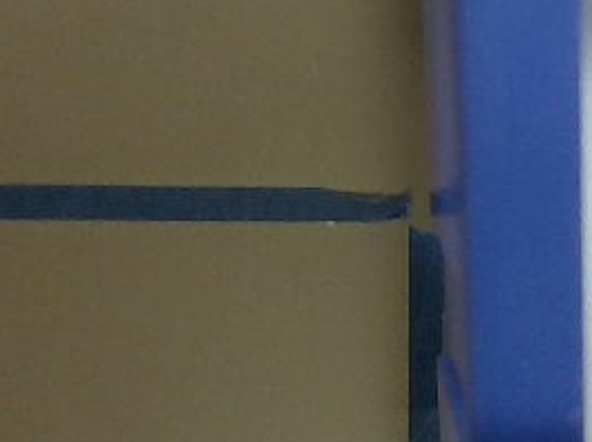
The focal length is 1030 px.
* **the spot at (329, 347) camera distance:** 30.5 cm
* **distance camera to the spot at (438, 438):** 30.8 cm
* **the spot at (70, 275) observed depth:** 30.6 cm
